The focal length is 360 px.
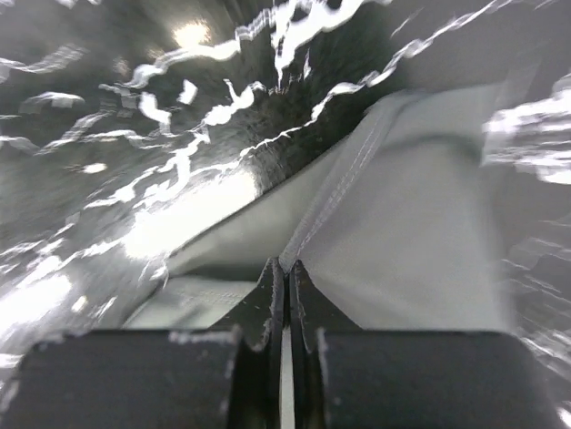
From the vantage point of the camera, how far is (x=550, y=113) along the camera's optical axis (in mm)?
189

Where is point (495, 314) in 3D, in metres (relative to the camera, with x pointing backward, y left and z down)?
(-0.227, -0.137, 0.065)

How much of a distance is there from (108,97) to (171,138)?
1.51 inches

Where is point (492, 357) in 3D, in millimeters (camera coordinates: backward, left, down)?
(-32, -19, 13)

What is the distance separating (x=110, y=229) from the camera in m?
0.212

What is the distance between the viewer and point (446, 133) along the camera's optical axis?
192 millimetres

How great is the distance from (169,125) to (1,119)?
0.298 feet

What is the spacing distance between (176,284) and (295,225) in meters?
0.083

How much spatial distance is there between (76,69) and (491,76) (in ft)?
0.710

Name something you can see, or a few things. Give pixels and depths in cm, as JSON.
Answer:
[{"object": "dark grey t-shirt", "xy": [405, 224], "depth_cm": 20.8}]

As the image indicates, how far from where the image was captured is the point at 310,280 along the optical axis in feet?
0.374

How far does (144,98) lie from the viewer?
0.190m

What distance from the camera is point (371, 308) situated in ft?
0.738

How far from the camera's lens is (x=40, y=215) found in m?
0.210

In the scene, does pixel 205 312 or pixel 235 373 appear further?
pixel 205 312

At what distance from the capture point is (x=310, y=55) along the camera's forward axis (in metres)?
0.182

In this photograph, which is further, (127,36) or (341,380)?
(127,36)

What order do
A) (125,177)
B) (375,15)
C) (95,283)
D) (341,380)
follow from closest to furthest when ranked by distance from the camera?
(341,380) < (375,15) < (125,177) < (95,283)
